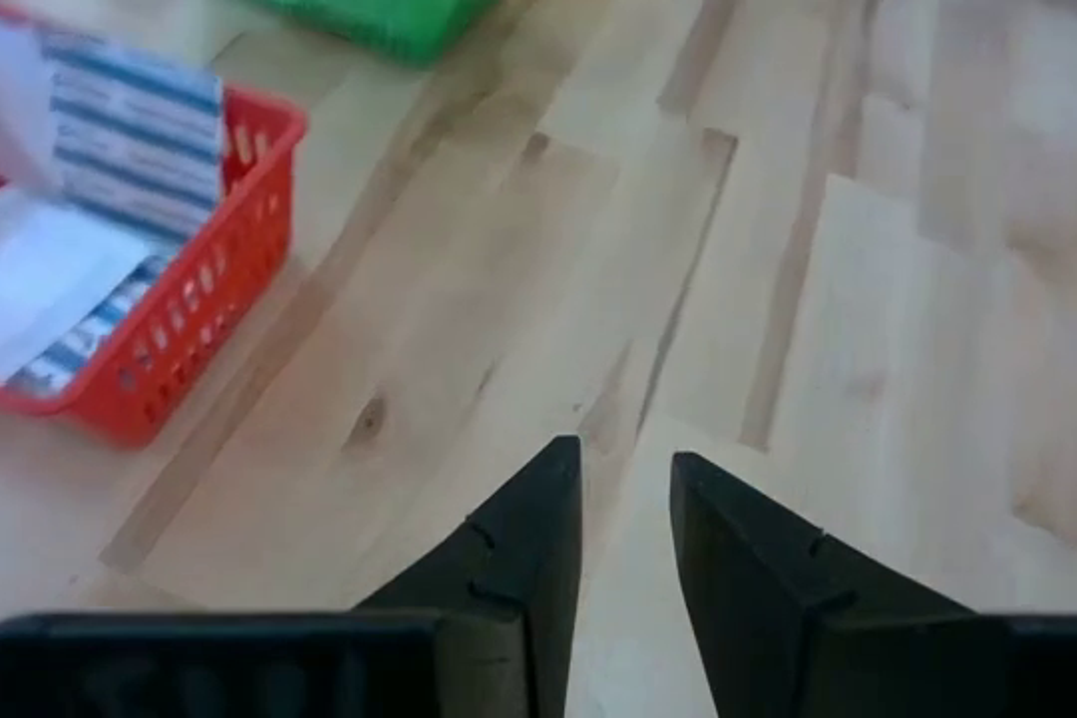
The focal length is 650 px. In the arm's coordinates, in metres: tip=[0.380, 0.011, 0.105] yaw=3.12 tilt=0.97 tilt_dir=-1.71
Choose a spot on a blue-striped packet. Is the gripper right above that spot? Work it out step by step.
Blue-striped packet: pixel (46, 375)
Spot straight below the gripper: (544, 614)
Error right in the picture: about -0.148 m
Error up in the picture: about 0.055 m
Picture right, in the arm's axes = (cos(yaw), sin(yaw)) = (cos(3.12), sin(3.12)) = (-1.000, 0.022)
Picture up, in the arm's axes = (-sin(yaw), cos(yaw)) = (-0.022, -1.000)
Move = error right * picture right + error up * picture up = -0.148 * (-1.000, 0.022) + 0.055 * (-0.022, -1.000) = (0.147, -0.058) m
Goal = tip + move = (0.380, 0.011) + (0.147, -0.058) = (0.527, -0.047) m
Distance to move = sqrt(0.147^2 + (-0.058)^2) = 0.158 m
Lined up (within 0.02 m)? 0.158 >= 0.02, so no
